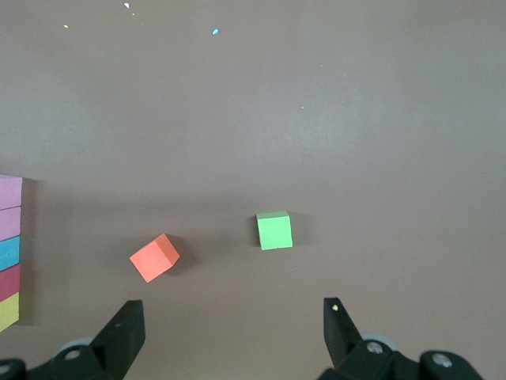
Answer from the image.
If the pink block at pixel <9, 184> and the orange block at pixel <156, 257> swapped places, which way would the pink block at pixel <9, 184> have to move across the image, right or left?
=> right
To narrow the gap between the orange block at pixel <156, 257> and the green cube at pixel <274, 229> by nudging only the green cube at pixel <274, 229>, which side of the green cube at pixel <274, 229> do you touch, left or right, in the camera's view?
=> right
Seen from the camera, which direction should I sweep my arm to get from the pink block at pixel <9, 184> over to the green cube at pixel <274, 229>: right or left?
=> right
